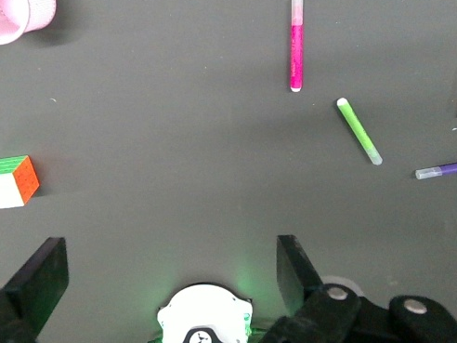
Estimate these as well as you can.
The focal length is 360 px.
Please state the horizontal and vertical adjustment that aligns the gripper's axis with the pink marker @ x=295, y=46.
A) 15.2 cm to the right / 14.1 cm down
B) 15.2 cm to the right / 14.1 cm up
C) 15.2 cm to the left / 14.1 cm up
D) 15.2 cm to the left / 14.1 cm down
B)
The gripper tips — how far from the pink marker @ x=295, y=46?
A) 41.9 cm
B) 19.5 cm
A)
